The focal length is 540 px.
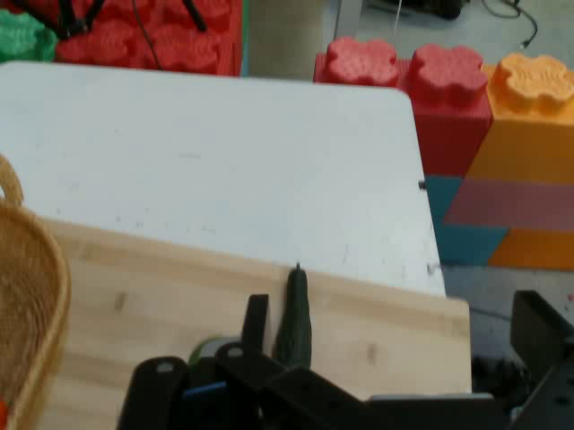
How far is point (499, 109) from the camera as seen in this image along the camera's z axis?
95.4cm

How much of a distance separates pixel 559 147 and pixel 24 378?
91.7 cm

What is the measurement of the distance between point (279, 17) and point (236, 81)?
1354mm

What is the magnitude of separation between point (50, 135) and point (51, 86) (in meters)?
0.100

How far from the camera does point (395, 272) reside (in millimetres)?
577

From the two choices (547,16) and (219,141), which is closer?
(219,141)

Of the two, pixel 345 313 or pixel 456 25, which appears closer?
pixel 345 313

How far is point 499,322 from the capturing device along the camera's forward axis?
1.159 meters

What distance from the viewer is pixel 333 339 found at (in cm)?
51.2

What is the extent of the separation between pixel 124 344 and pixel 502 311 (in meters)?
0.920

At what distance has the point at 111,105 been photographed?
0.722m

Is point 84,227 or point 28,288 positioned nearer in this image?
point 28,288

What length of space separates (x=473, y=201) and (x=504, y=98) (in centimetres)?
22.2

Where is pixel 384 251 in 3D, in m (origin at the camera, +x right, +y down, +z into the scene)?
(0.106, 0.041, 0.595)

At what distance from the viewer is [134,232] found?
0.589 meters

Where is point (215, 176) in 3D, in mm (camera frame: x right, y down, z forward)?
(-86, -46, 650)

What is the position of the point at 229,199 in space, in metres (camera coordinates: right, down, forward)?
(-0.068, -0.018, 0.628)

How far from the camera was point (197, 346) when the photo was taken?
0.499m

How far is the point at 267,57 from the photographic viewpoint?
6.081ft

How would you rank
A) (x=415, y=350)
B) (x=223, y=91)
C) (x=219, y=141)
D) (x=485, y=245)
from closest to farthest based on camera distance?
1. (x=415, y=350)
2. (x=219, y=141)
3. (x=223, y=91)
4. (x=485, y=245)

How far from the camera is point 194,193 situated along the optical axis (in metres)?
0.630

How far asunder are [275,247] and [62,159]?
11.16 inches

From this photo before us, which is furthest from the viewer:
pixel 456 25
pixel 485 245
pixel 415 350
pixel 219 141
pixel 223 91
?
pixel 456 25
